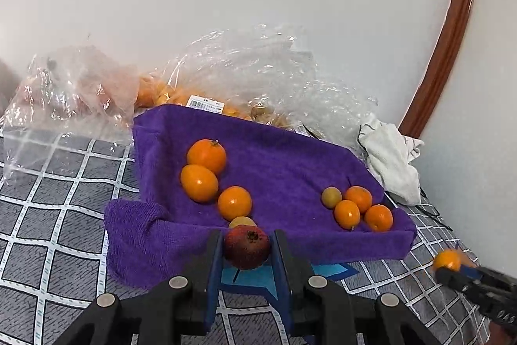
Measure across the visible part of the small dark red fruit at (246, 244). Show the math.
Physical size ≈ 2.2 cm
Edge pixels: (246, 225), (246, 269)
Size in the image = 269 - 225 = 44 px
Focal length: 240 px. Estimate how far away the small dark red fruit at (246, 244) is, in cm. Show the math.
Depth = focal length * physical size / size in the image = 240 * 2.2 / 44 = 12.0 cm
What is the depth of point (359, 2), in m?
0.404
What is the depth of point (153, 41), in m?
0.364
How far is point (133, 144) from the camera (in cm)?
23.1
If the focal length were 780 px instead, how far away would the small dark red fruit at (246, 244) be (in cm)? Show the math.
Depth = focal length * physical size / size in the image = 780 * 2.2 / 44 = 39.0 cm
